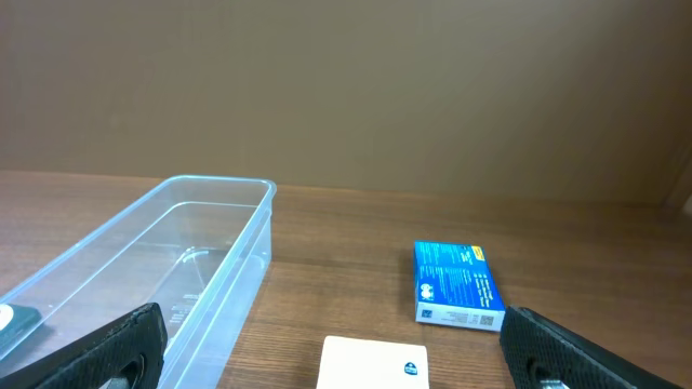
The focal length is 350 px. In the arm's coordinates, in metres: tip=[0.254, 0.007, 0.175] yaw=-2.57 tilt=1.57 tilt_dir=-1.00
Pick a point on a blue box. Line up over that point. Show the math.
Blue box: pixel (457, 296)
Where the gripper would land: below the picture
Gap right in the picture ≈ 0.118 m
Gap up in the picture ≈ 0.198 m
Picture right, in the arm's axes = (cos(yaw), sin(yaw)) = (cos(-2.57), sin(-2.57)) = (-0.841, -0.541)
Picture up, in the arm's axes = (-sin(yaw), cos(yaw)) = (0.541, -0.841)
Move = gap right × picture right + gap up × picture up = 0.118 × (-0.841, -0.541) + 0.198 × (0.541, -0.841) = (0.008, -0.230) m
Goal = tip + move = (0.254, 0.007) + (0.008, -0.230) = (0.262, -0.223) m
Distance to move = √(0.008² + (-0.230)²) = 0.230 m
Lined up already (within 0.02 m)? 0.230 ≥ 0.02, so no
